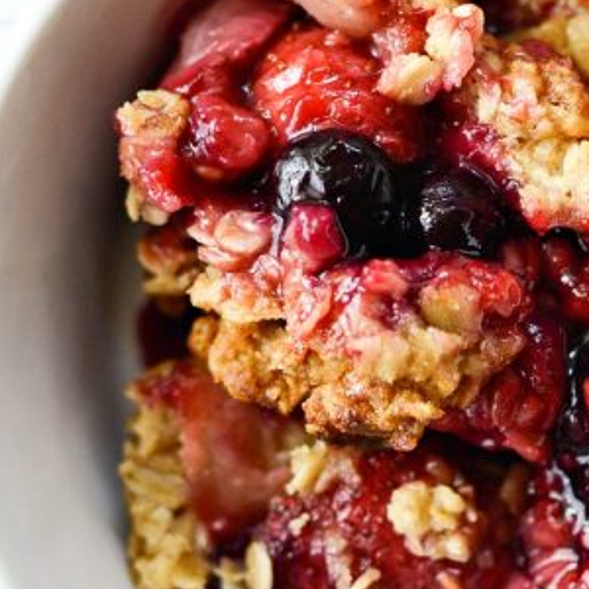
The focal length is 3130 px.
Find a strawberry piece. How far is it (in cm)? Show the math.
Location: (377, 564)
Opposite edges: (273, 578), (509, 542)
Span in pixels = √((509 − 273)² + (578 − 542)²) = 239 px
Physical span ≈ 2.6 cm
Depth = focal length × physical span ÷ span in pixels = 3130 × 2.6 ÷ 239 = 34.1 cm
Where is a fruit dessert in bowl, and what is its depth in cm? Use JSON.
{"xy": [542, 313], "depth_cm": 33.5}
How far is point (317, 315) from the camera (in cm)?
32.2
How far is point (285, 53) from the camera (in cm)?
33.4
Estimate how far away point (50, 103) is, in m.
0.333
